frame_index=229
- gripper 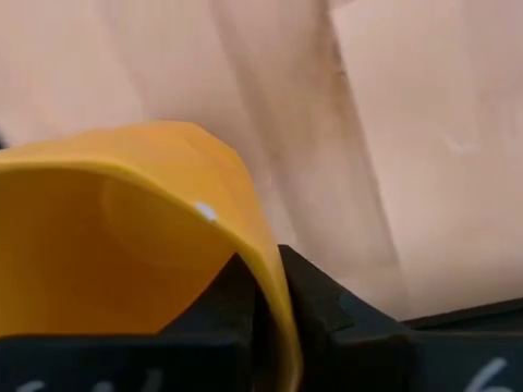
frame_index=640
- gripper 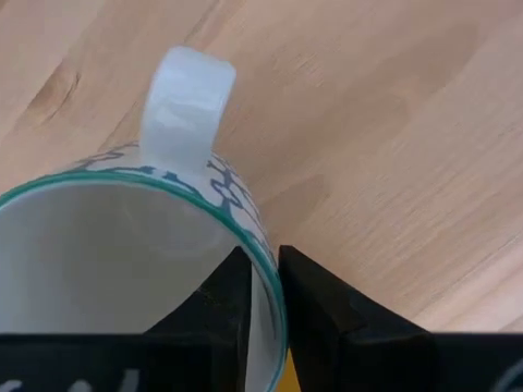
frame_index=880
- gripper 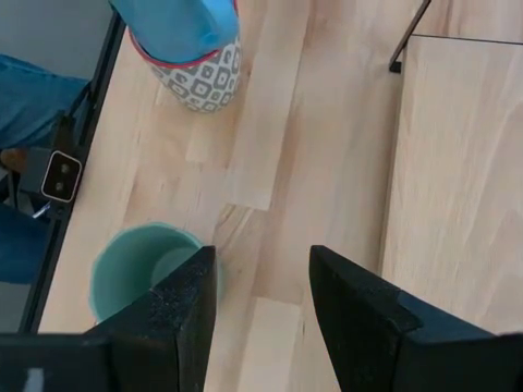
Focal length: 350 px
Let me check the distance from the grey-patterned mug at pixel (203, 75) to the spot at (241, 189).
I get 4.6 inches.
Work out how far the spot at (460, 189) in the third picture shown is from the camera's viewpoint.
11.3 inches from the camera.
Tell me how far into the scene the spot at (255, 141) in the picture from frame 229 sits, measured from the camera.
Looks like 6.7 inches.
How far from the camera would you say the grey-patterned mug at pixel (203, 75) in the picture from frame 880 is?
Looks like 10.4 inches.
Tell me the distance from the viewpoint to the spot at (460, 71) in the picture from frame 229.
5.9 inches from the camera.
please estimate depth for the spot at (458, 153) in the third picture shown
The camera is 11.5 inches from the spot at (458, 153) in the third picture shown.
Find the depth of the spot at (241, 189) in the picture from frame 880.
The camera is 13.4 inches from the spot at (241, 189) in the picture from frame 880.
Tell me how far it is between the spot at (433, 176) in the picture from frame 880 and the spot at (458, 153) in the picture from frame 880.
My estimate is 1.1 inches.
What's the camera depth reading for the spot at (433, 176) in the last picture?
Close to 11.4 inches.
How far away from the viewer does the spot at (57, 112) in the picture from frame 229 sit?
The depth is 6.9 inches.
